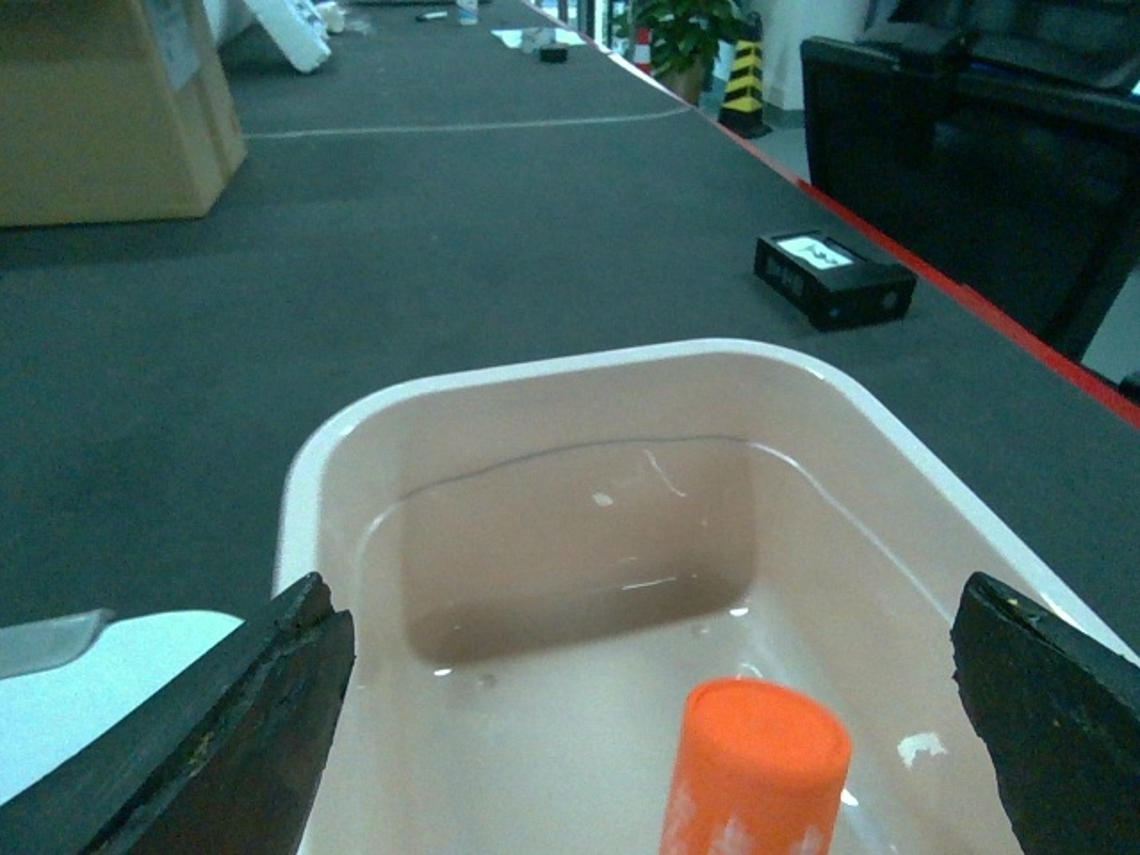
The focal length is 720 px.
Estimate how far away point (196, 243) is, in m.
0.803
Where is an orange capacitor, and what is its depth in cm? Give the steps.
Pixel: (750, 768)
Edges: (676, 760), (841, 791)
Size in the image = sqrt((841 - 676)^2 + (791 - 760)^2) = 168 px
Physical size ≈ 4.7 cm
Depth = focal length * physical size / size in the image = 720 * 4.7 / 168 = 20.1 cm
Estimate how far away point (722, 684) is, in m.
0.225
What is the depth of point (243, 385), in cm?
58.2
